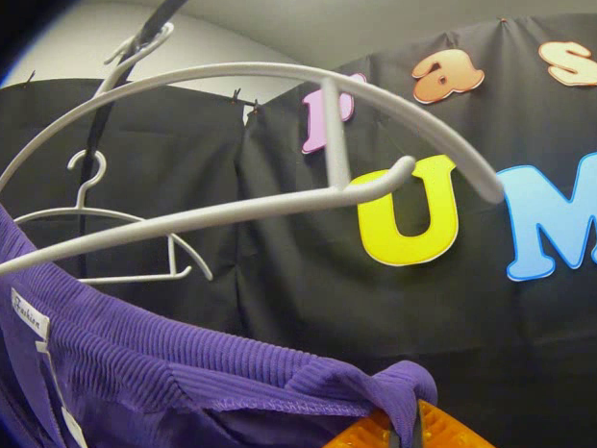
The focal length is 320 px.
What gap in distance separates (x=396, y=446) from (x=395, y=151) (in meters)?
0.822

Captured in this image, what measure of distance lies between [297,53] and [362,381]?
301.5 centimetres

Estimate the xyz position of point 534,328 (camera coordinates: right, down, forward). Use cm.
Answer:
(46.6, 24.0, 45.6)

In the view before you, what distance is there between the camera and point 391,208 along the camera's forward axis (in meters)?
0.759

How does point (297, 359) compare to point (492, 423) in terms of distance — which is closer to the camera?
point (297, 359)

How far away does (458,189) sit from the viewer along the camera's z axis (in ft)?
2.151

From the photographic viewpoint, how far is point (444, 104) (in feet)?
2.458

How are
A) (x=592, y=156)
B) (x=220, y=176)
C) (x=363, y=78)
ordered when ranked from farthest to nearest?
(x=220, y=176) > (x=363, y=78) > (x=592, y=156)

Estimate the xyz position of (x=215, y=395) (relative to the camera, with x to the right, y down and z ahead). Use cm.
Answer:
(-4.3, 8.0, 11.4)

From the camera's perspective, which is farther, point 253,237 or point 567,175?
point 253,237

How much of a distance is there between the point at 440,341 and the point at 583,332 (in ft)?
1.070

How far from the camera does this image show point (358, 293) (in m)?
0.758

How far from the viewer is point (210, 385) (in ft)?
0.383

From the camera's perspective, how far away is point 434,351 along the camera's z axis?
23.40 inches

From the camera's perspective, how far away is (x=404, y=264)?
2.276 feet

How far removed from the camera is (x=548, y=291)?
1.499 ft

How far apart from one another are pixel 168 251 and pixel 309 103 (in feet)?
2.512

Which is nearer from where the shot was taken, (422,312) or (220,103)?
(422,312)

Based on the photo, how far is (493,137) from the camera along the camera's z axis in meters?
0.626

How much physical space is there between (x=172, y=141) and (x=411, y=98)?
2.905 feet

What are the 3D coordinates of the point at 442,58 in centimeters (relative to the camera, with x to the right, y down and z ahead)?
(40.0, -63.6, 79.7)

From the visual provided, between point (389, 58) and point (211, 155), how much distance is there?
788 mm

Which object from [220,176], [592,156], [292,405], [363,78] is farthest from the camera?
[220,176]
